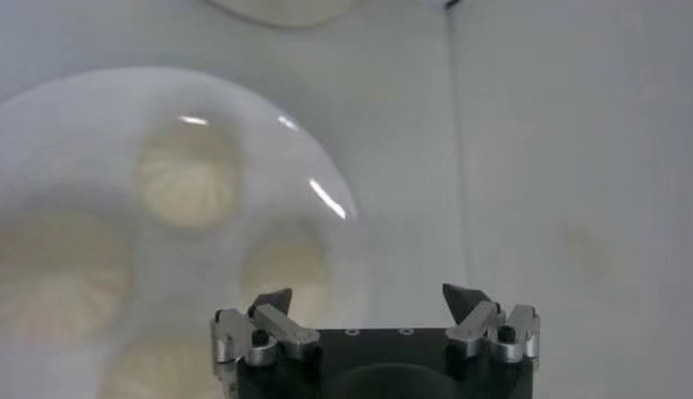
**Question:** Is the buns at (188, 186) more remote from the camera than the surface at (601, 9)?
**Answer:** No.

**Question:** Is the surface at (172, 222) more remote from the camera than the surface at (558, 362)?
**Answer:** No.

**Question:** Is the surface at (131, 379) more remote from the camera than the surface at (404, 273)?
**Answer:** No.

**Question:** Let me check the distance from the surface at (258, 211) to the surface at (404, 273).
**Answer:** 0.187 m.

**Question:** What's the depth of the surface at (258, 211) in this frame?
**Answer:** 0.330 m.

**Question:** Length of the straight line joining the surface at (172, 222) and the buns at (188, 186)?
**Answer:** 0.031 m.

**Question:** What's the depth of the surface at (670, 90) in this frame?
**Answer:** 0.342 m.

